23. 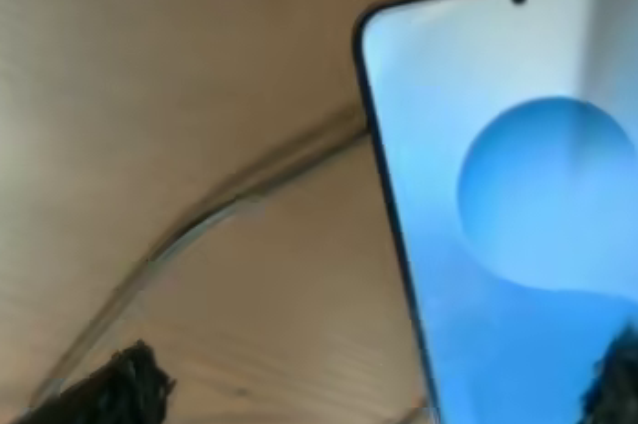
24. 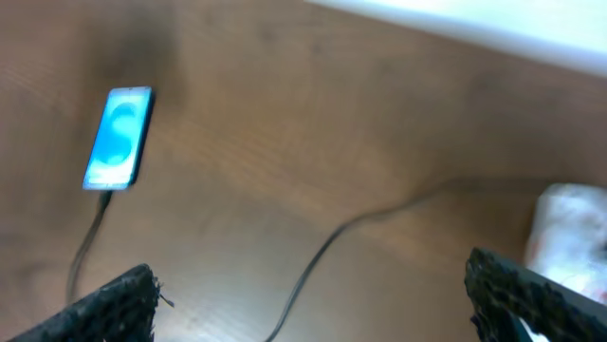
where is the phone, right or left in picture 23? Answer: right
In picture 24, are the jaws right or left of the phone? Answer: right
